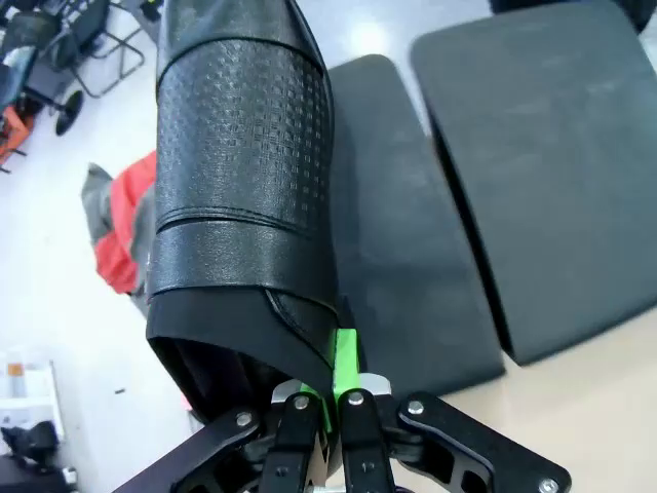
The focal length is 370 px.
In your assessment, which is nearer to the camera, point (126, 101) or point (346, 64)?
point (346, 64)

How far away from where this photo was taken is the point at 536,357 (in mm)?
240

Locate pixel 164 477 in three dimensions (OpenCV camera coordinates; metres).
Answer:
(-0.042, 0.056, 0.075)

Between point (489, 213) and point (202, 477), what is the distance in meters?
0.23

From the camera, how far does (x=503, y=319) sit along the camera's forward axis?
0.25 m

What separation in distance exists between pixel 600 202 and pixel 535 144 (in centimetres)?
6.7

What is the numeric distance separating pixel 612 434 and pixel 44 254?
8.797 feet

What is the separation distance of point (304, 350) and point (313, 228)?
0.04 meters

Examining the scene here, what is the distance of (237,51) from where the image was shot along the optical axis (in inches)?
4.48

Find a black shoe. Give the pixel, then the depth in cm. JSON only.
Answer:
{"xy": [241, 174], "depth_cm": 10.9}

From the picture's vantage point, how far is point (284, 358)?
0.10 m

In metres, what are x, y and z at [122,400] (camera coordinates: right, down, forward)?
(-1.000, 0.709, 1.498)

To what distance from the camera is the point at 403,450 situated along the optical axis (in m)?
0.10

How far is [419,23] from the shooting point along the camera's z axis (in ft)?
4.25

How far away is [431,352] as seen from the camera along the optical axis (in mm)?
257

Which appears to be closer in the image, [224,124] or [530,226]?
[224,124]

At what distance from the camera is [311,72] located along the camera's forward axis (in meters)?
0.13

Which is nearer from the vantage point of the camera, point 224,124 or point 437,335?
point 224,124
